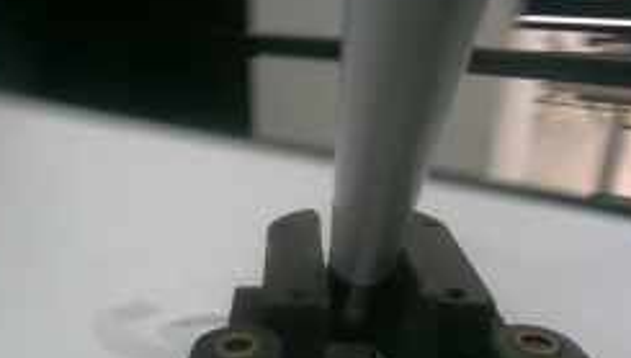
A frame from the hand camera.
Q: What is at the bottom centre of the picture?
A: A black robot gripper
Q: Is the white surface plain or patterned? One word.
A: Plain
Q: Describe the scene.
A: A smooth grey cylinder stands between the black jaws of a gripper at the bottom of the view. Behind it is a plain white surface with faint shadows on the left. The background is blurry, with a dark area on the left and a brighter area on the right.
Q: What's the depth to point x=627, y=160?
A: Maybe 143.6 centimeters.
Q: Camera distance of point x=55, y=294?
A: It's roughly 15.9 centimeters from the lens.
